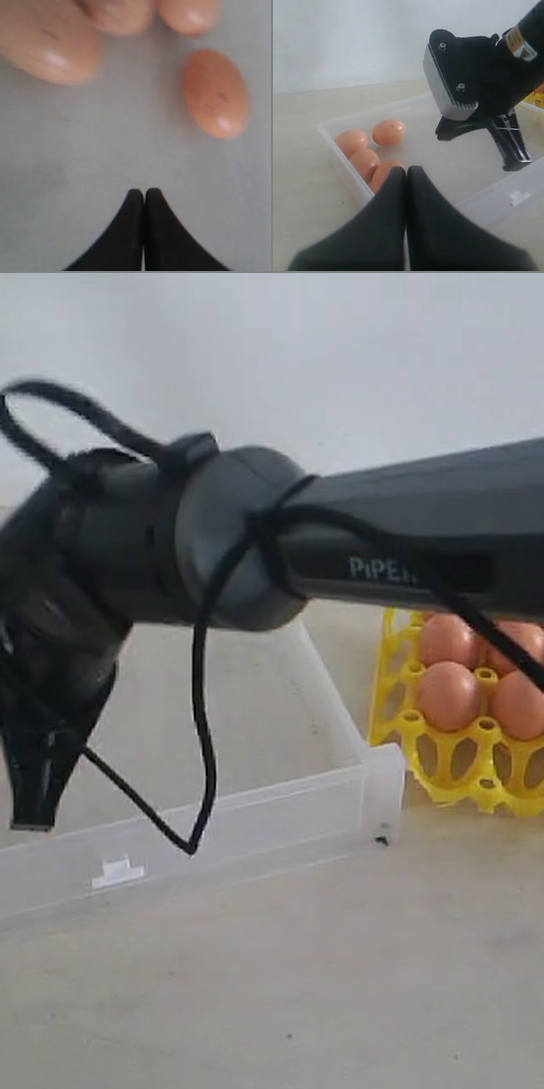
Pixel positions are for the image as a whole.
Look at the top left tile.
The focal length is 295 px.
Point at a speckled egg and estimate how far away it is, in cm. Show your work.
Pixel: (217, 92)
Opposite edges: (204, 49), (228, 138)
Apparent span = √((228 - 204)² + (138 - 49)²) = 92 px
True span ≈ 6.1 cm
Depth = focal length × true span / apparent span = 295 × 6.1 / 92 = 19.6 cm
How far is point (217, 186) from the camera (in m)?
0.237
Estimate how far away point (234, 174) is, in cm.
24.6
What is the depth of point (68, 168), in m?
0.182
